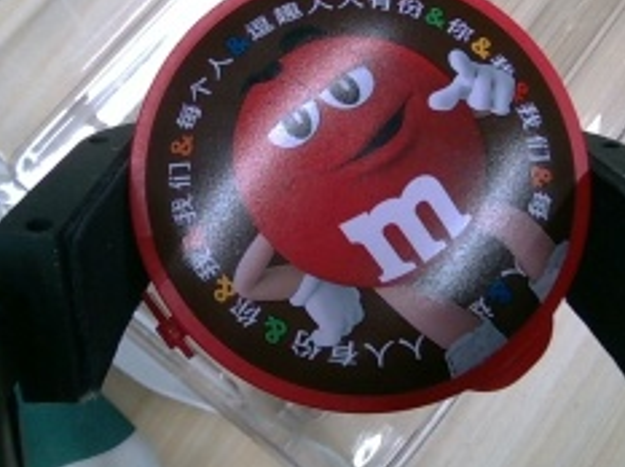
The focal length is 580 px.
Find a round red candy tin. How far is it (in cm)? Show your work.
Location: (360, 167)
Edges: (132, 185), (586, 185)
Size in pixels = 586 - 132 = 454 px
Physical size ≈ 6.2 cm
Depth = focal length * physical size / size in pixels = 580 * 6.2 / 454 = 7.9 cm
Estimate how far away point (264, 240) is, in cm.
7.5
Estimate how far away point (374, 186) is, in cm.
7.6
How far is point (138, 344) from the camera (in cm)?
20.7
